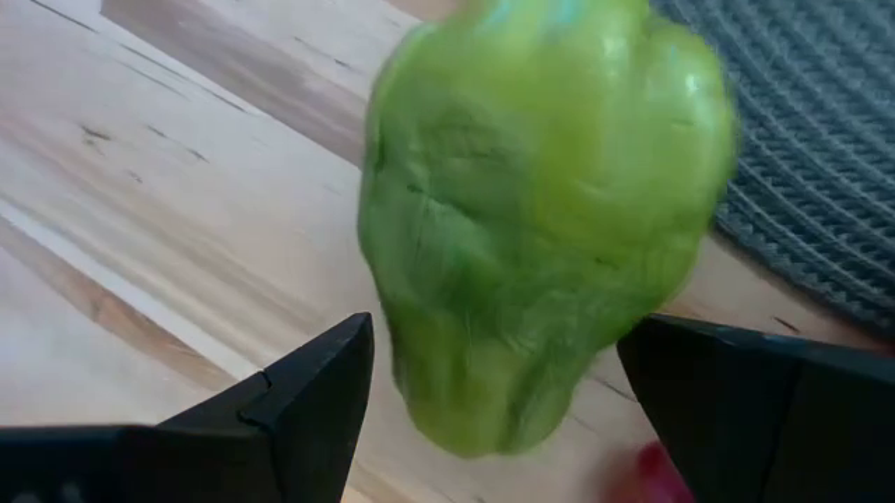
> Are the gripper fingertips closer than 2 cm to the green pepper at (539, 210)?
no
